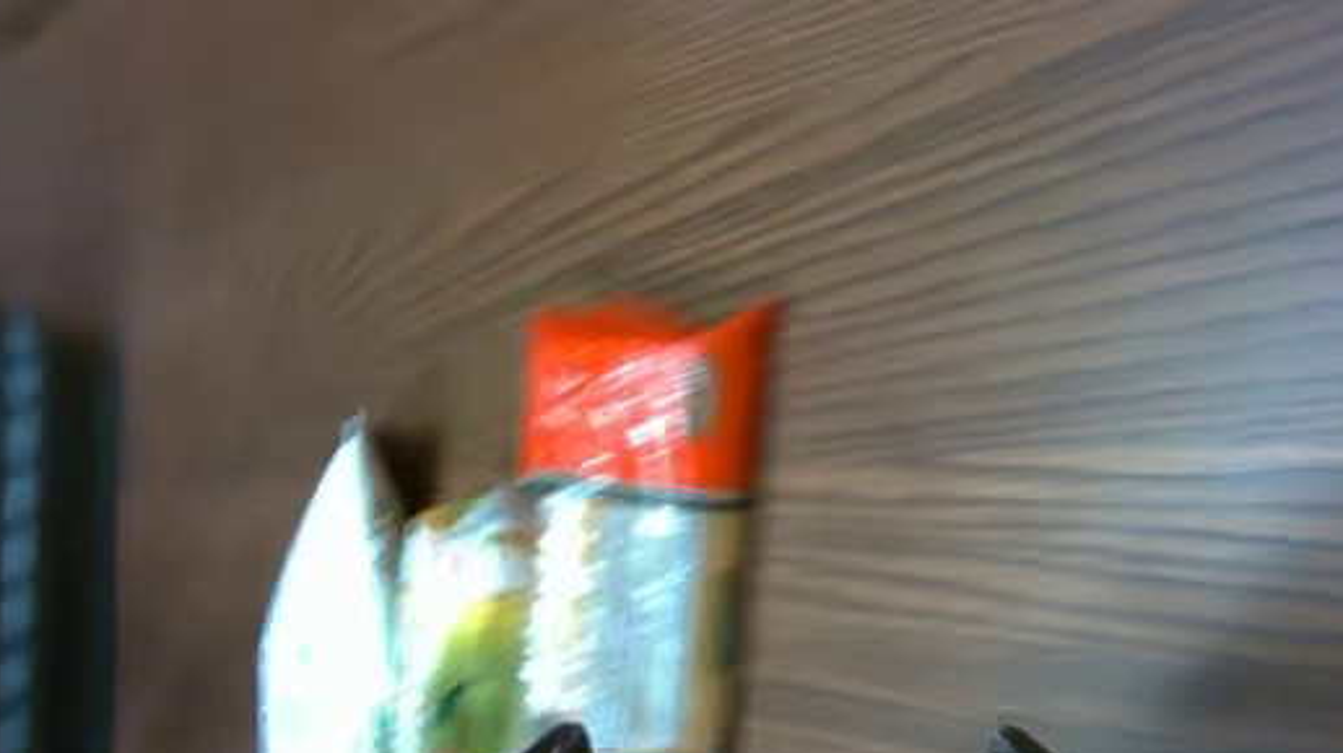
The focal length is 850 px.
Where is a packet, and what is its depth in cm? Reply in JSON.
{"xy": [648, 385], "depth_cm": 26.2}
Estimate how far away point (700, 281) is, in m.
0.30
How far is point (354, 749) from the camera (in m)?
0.35
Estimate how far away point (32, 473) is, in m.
0.51
